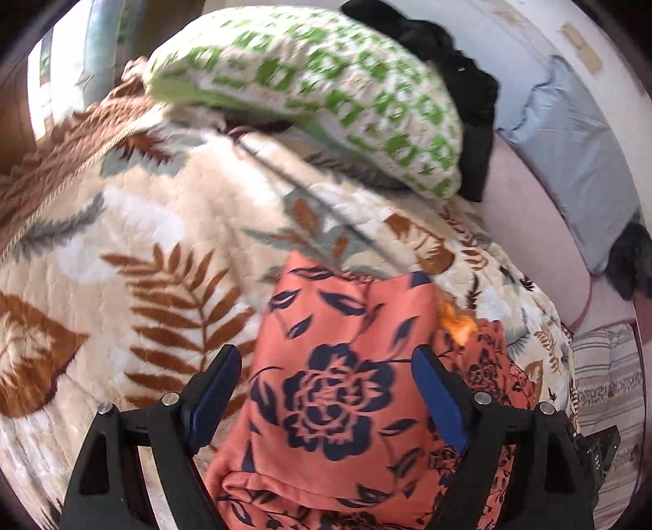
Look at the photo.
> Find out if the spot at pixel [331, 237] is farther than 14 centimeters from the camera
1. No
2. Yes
2
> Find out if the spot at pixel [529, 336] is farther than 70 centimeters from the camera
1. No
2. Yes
1
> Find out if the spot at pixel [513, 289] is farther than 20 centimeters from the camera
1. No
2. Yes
2
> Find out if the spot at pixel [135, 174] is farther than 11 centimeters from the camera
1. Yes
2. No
1
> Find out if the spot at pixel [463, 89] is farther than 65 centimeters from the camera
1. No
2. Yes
1
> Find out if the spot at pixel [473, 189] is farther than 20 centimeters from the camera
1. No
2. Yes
2
